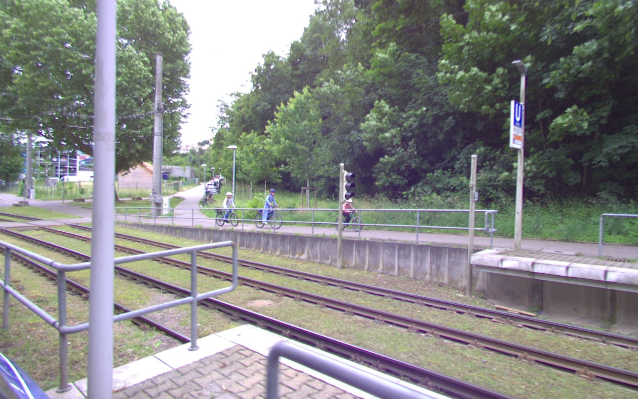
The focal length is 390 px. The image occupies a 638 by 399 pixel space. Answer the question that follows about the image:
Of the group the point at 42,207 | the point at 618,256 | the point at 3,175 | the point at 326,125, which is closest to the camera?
the point at 618,256

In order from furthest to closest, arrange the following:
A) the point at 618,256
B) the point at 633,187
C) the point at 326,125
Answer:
the point at 326,125, the point at 633,187, the point at 618,256

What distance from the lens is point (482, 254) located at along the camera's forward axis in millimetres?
9282

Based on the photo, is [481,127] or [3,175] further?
[3,175]

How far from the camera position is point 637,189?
1345cm

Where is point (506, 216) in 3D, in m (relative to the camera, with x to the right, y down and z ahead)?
(6.62, 0.57, 13.67)

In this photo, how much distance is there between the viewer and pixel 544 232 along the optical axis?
11260mm

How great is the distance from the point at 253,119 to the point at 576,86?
1877 inches

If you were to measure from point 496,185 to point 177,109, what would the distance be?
35.6m

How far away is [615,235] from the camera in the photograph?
10.6 meters

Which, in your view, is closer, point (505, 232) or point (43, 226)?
point (505, 232)

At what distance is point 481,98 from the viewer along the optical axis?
13.7m

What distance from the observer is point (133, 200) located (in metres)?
47.2

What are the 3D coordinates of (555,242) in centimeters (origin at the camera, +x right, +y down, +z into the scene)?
(655, 114, 1070)

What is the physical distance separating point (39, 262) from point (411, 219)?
43.3ft

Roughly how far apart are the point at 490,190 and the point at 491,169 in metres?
0.97

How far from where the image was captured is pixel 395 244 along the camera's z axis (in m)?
11.0

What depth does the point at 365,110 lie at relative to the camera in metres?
20.0

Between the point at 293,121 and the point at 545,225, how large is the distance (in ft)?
44.5

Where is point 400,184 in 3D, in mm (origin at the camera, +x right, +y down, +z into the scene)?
(3501, -620, 16691)

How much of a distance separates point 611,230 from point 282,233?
34.7 ft

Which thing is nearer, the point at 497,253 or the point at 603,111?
the point at 497,253

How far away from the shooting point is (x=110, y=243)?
1860 centimetres
